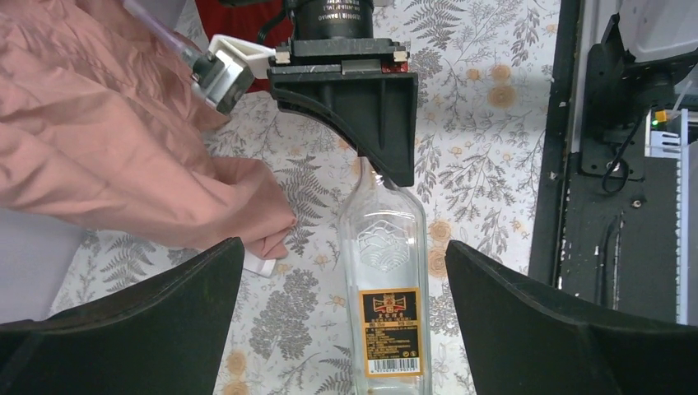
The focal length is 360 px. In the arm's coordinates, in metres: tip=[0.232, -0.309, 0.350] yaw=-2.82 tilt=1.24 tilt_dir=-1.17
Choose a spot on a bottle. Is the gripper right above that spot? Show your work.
Bottle: pixel (381, 226)
Where the gripper would land: (384, 284)
Error right in the picture ~ 0.001 m
Error up in the picture ~ 0.040 m
Picture right, in the arm's axes = (cos(yaw), sin(yaw)) = (cos(-2.82), sin(-2.82)) = (-0.949, -0.316)
Picture up, in the arm's axes = (-sin(yaw), cos(yaw)) = (0.316, -0.949)
Move = error right * picture right + error up * picture up = 0.001 * (-0.949, -0.316) + 0.040 * (0.316, -0.949) = (0.012, -0.038) m
Goal = tip + move = (0.232, -0.309) + (0.012, -0.038) = (0.244, -0.347) m
Length of the move = sqrt(0.012**2 + (-0.038)**2) = 0.040 m
Lined up (within 0.02 m)? 0.040 >= 0.02, so no
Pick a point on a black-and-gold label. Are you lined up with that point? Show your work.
Black-and-gold label: pixel (391, 317)
Where the gripper would land: (384, 284)
Error right in the picture ~ 0.002 m
Error up in the picture ~ -0.023 m
Picture right, in the arm's axes = (cos(yaw), sin(yaw)) = (cos(-2.82), sin(-2.82)) = (-0.949, -0.316)
Picture up, in the arm's axes = (-sin(yaw), cos(yaw)) = (0.316, -0.949)
Move = error right * picture right + error up * picture up = 0.002 * (-0.949, -0.316) + (-0.023) * (0.316, -0.949) = (-0.009, 0.021) m
Goal = tip + move = (0.232, -0.309) + (-0.009, 0.021) = (0.223, -0.288) m
Length of the move = sqrt((-0.009)**2 + 0.021**2) = 0.023 m
Lined up (within 0.02 m)? 0.023 >= 0.02, so no
